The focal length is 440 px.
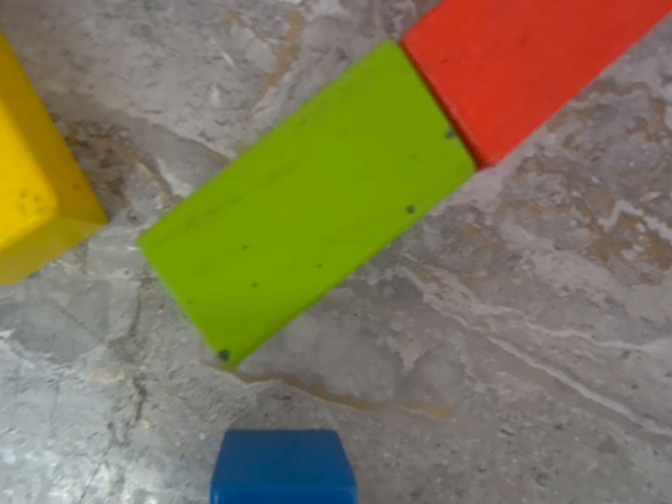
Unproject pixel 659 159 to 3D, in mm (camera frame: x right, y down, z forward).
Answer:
(85, -22, 131)

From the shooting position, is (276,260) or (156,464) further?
(156,464)

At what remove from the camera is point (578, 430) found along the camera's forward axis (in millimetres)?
126

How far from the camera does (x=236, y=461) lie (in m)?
0.09

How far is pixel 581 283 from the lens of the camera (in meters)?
0.13

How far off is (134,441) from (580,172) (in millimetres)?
135

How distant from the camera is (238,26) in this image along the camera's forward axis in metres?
0.12

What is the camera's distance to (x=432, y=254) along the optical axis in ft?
0.40

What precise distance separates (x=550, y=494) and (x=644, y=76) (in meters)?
0.11

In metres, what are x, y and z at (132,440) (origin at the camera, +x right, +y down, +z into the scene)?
(-0.054, 0.046, 0.108)

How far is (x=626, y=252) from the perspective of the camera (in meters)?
0.13

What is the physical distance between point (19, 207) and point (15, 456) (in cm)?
6.6

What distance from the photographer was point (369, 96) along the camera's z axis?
92mm

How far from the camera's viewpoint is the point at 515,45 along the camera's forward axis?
97 mm

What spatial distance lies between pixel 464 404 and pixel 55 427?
109 millimetres

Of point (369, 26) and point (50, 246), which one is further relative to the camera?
point (369, 26)

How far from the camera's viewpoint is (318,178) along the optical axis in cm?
9.0

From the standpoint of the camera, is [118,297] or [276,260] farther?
[118,297]

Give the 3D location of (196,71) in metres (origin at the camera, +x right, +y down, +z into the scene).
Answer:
(-0.036, -0.042, 0.113)

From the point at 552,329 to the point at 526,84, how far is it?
6.2cm

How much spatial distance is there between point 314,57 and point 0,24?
3.06 inches
